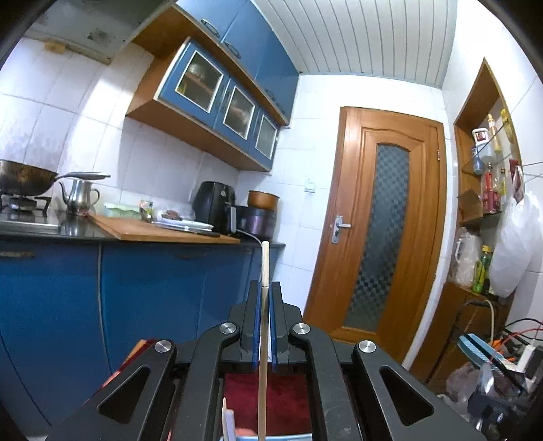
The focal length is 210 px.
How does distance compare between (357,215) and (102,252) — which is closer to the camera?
(102,252)

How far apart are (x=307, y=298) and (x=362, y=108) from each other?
58.86 inches

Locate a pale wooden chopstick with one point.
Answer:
[264,305]

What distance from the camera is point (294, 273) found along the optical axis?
58.91 inches

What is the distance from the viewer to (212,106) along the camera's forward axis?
91.0cm

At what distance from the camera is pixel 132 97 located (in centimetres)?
75.2

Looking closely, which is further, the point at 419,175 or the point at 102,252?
the point at 419,175

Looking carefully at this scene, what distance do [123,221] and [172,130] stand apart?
60.5 centimetres

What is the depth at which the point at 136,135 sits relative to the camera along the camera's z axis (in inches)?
33.86

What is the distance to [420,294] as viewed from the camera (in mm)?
1074

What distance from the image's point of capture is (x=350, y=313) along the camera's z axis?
4.105 feet

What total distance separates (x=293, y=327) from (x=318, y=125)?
5.528ft

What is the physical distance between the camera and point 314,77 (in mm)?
1482

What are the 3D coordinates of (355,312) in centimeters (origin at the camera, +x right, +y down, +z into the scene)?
(59.3, 53.6, 124.0)

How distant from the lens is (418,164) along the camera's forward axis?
43.69 inches

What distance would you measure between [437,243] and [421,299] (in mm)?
388

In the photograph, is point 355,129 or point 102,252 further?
point 355,129

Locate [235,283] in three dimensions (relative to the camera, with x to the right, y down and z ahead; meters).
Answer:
(-0.170, 0.270, 1.085)
